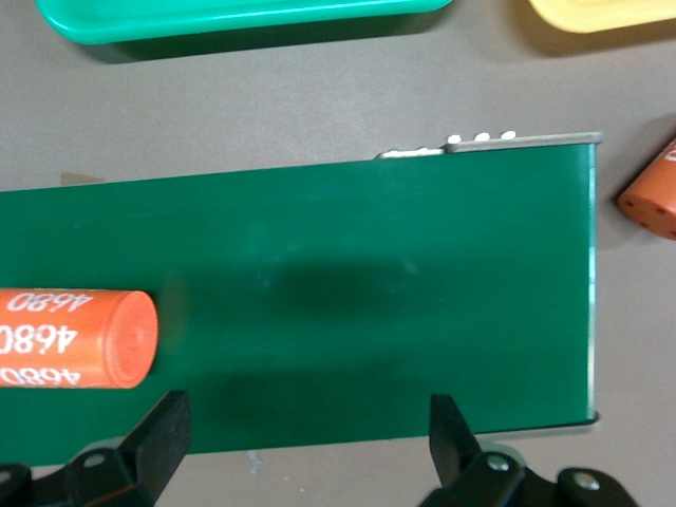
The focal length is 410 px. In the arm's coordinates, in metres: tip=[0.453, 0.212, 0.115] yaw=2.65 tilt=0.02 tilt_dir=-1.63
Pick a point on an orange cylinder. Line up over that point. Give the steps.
Orange cylinder: pixel (64, 337)
Where the gripper would land: (319, 359)
Error right in the picture ~ -0.106 m
Error up in the picture ~ 0.025 m
Picture right, in the arm's axes = (cos(yaw), sin(yaw)) = (cos(2.65), sin(2.65)) = (-0.882, 0.472)
Picture up, in the arm's axes = (-sin(yaw), cos(yaw)) = (-0.472, -0.882)
Move = error right * picture right + error up * picture up = -0.106 * (-0.882, 0.472) + 0.025 * (-0.472, -0.882) = (0.082, -0.072) m
Target = tip + move = (0.453, 0.212) + (0.082, -0.072) = (0.535, 0.140) m
Distance to move = sqrt(0.082**2 + (-0.072)**2) = 0.109 m
Already lined up (within 0.02 m)? 0.109 >= 0.02, so no
